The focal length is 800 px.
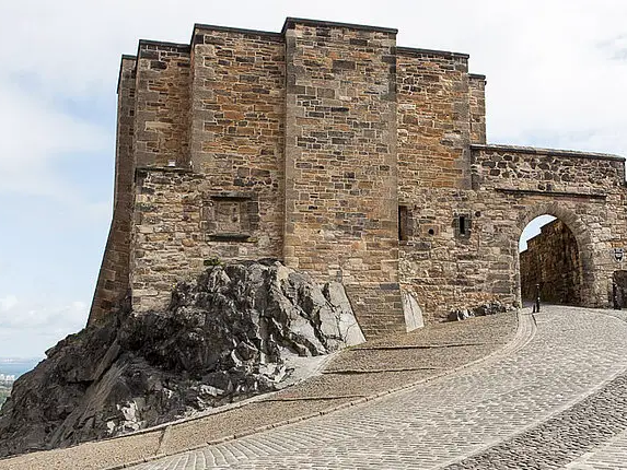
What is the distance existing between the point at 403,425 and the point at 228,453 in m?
2.15

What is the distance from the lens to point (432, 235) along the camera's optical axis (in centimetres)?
1986

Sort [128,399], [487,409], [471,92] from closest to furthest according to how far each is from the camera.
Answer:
[487,409] < [128,399] < [471,92]

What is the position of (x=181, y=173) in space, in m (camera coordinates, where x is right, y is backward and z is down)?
(-3.00, -18.39, -1.40)

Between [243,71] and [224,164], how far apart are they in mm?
2331

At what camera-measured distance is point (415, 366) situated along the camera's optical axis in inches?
561

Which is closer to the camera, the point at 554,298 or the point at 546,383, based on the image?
the point at 546,383

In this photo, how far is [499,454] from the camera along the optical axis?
25.3 feet

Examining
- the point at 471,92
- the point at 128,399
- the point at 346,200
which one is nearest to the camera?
the point at 128,399

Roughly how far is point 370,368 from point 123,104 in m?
10.3

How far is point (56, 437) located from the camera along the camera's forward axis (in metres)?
16.3

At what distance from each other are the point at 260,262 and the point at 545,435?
35.4 feet

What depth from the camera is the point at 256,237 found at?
18.6m

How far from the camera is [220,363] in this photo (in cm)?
1618

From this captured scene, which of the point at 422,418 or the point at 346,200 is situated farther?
the point at 346,200

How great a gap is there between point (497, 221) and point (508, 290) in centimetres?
178

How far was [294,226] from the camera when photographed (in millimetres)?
18607

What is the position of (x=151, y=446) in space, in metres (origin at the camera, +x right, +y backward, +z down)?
(-2.27, -11.38, 2.97)

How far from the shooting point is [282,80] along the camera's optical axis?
19.4m

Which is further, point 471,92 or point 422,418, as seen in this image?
point 471,92

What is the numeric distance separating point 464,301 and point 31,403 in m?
10.3

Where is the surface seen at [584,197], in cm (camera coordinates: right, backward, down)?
(716, -2086, -100)

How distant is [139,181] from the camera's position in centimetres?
1811
